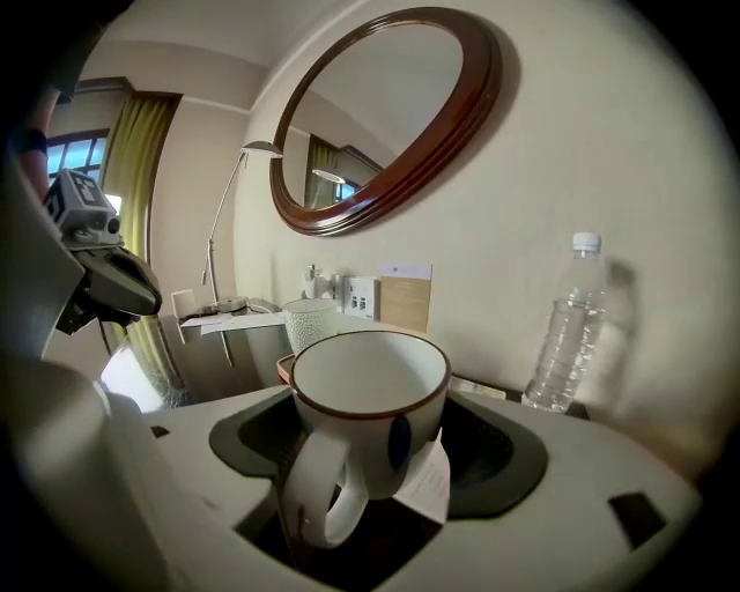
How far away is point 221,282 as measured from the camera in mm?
1012

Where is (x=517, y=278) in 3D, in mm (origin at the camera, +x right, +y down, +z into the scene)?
(197, -30, 199)

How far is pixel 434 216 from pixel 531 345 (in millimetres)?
244

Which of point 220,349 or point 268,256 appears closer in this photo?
point 220,349

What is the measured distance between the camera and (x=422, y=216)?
0.877 ft

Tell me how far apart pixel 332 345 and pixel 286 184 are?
646 mm

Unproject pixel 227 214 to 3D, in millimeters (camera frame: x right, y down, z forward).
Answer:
(-1040, -608, 950)

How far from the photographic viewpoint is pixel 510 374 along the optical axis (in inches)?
8.52

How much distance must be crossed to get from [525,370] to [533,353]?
0.030 m

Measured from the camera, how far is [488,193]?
0.200 metres

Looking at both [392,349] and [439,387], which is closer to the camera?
[439,387]

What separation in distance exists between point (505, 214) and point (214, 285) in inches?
35.73

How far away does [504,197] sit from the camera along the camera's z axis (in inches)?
7.43

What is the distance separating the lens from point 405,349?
117 millimetres

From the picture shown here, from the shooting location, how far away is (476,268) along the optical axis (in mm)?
232

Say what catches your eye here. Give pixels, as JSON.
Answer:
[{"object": "cup", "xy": [367, 400]}, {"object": "paper slip", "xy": [437, 487]}]

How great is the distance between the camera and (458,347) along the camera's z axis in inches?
10.40
